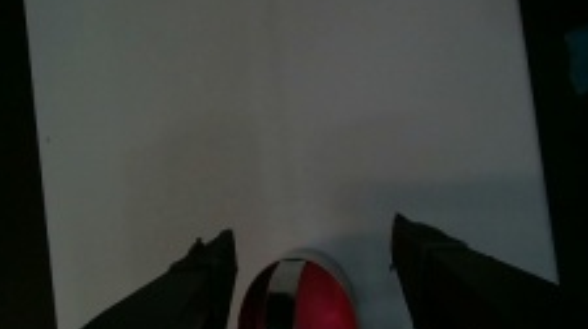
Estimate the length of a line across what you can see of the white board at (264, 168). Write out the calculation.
Actual span ≈ 24.3 cm
Edge pixels: (46, 191), (537, 140)
Span in pixels = √((537 − 46)² + (191 − 140)²) = 494 px
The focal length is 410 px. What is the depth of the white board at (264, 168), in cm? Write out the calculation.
Depth = focal length × actual span / span in pixels = 410 × 24.3 / 494 = 20.2 cm
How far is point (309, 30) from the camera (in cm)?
19.5
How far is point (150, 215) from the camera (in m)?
0.208
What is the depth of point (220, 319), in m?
0.128
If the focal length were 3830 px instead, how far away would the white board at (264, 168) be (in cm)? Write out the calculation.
Depth = focal length × actual span / span in pixels = 3830 × 24.3 / 494 = 188.4 cm
